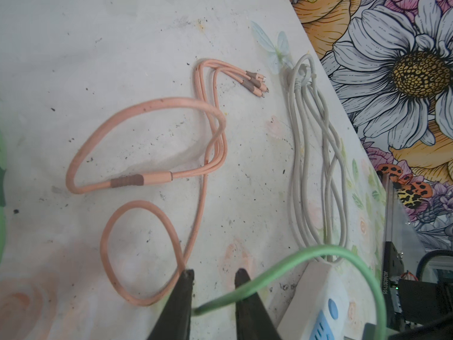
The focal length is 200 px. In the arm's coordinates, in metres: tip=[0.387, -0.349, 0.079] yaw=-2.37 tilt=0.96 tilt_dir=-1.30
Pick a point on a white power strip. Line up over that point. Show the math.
White power strip: at (310, 329)
Where the gripper would land: (160, 270)
Gap right in the image ≈ 0.137 m
Gap up in the image ≈ -0.053 m
Image right, in the arm's axes = (cos(yaw), sin(yaw)) = (cos(-2.37), sin(-2.37)) = (-0.717, -0.697)
Image up, in the arm's axes = (-sin(yaw), cos(yaw)) = (0.697, -0.717)
Move = gap right · image right + gap up · image up = 0.137 · (-0.717, -0.697) + (-0.053) · (0.697, -0.717) = (-0.135, -0.057) m
Target = tip + move = (0.387, -0.349) + (-0.135, -0.057) = (0.252, -0.406) m
Distance to move = √((-0.135)² + (-0.057)²) = 0.147 m
Already lined up (within 0.02 m)? 0.147 ≥ 0.02, so no
